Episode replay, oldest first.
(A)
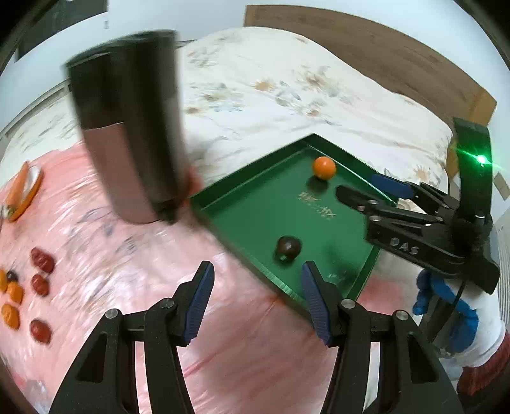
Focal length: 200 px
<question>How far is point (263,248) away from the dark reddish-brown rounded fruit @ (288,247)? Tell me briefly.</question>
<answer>roughly 3.4 cm</answer>
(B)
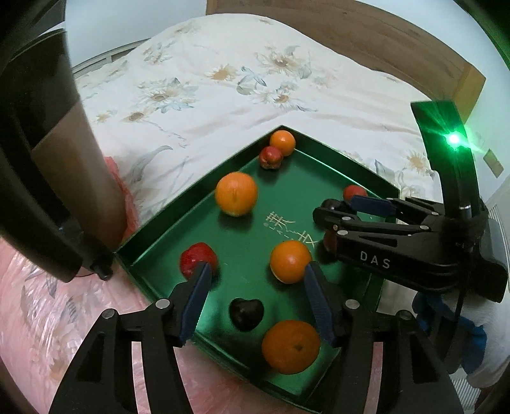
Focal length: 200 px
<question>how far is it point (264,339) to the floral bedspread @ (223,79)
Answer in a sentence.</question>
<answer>I get 55.8 cm.</answer>
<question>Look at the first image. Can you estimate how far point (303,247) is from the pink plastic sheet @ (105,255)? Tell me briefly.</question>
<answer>roughly 25.7 cm</answer>
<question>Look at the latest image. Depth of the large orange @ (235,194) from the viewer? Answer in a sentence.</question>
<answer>It's about 18.4 cm away.</answer>
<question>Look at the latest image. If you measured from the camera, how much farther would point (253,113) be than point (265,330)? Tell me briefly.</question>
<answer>Just about 19.2 cm.</answer>
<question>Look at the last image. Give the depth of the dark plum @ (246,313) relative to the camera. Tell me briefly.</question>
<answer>Approximately 13.5 cm.</answer>
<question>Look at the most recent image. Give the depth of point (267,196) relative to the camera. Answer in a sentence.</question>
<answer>I'd estimate 23.7 cm.</answer>
